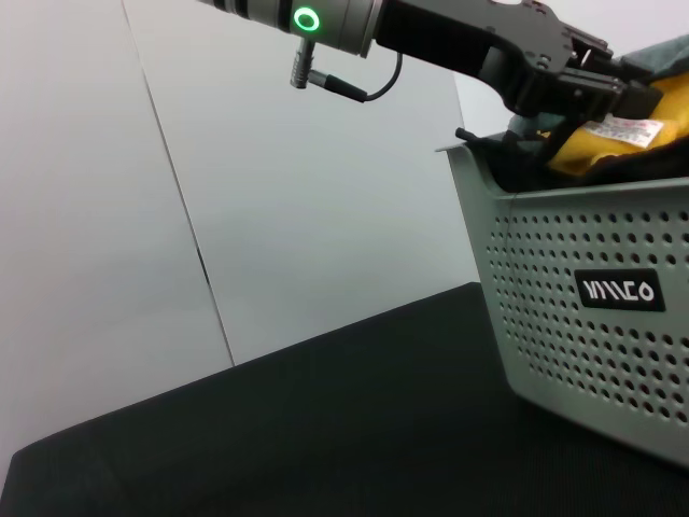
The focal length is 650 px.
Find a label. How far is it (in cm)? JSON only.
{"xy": [620, 290], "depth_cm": 33.7}
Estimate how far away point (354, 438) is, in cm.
49.5
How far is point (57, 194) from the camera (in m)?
0.691
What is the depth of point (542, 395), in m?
0.440
